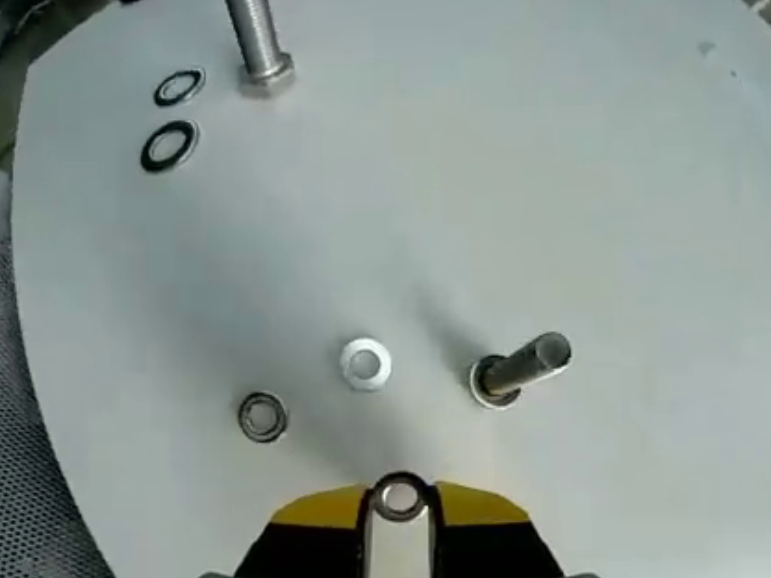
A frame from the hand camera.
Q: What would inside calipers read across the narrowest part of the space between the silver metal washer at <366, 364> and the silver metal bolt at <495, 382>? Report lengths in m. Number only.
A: 0.03
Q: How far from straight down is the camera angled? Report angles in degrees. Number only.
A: 20
